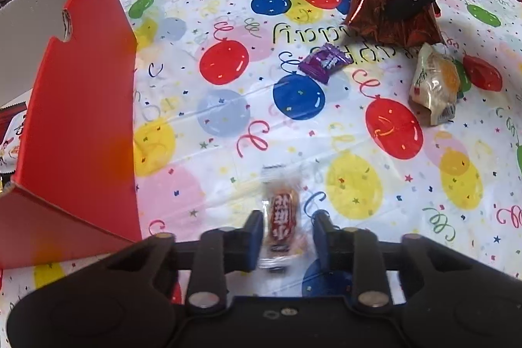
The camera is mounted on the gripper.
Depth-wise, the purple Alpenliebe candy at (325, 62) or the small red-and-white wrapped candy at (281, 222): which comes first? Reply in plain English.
Between the small red-and-white wrapped candy at (281, 222) and the purple Alpenliebe candy at (325, 62), the nearer to the camera turns out to be the small red-and-white wrapped candy.

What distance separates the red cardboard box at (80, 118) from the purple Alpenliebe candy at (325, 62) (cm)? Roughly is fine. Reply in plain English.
Straight-line distance, the red cardboard box at (80, 118) to the purple Alpenliebe candy at (325, 62): 17 centimetres.

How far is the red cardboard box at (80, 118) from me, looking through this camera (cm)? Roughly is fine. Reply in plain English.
The red cardboard box at (80, 118) lies at roughly 12 centimetres from the camera.

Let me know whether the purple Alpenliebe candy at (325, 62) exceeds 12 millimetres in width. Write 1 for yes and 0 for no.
1

